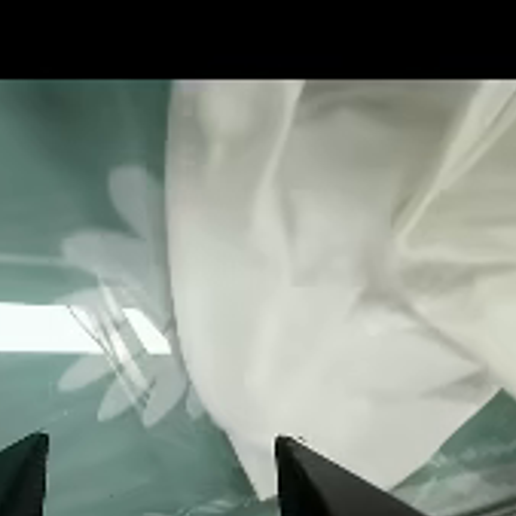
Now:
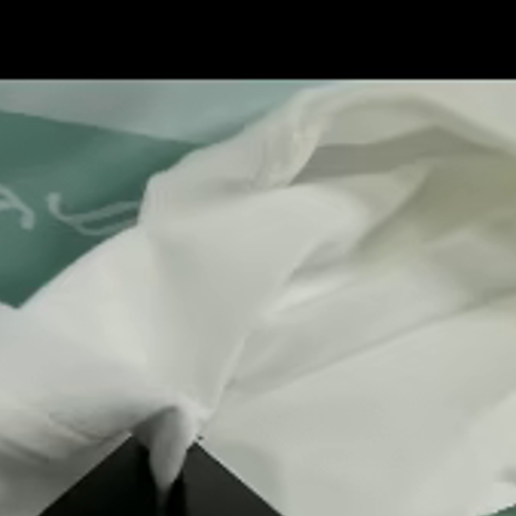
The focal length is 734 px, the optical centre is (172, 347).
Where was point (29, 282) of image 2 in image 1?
out of view
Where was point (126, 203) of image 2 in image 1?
out of view
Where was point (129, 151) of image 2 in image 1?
out of view
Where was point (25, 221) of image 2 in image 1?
out of view
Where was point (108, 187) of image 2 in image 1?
out of view
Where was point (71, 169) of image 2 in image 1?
out of view
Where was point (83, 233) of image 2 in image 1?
out of view
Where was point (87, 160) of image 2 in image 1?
out of view
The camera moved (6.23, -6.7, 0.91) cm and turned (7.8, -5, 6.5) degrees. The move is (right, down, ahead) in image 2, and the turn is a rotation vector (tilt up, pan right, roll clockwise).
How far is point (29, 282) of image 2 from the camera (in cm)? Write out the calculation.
Same point in image 1: out of view, so can't triangulate
Depth ≈ 16.2 cm
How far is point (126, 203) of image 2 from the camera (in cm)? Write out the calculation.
Same point in image 1: out of view, so can't triangulate
Depth ≈ 16.7 cm
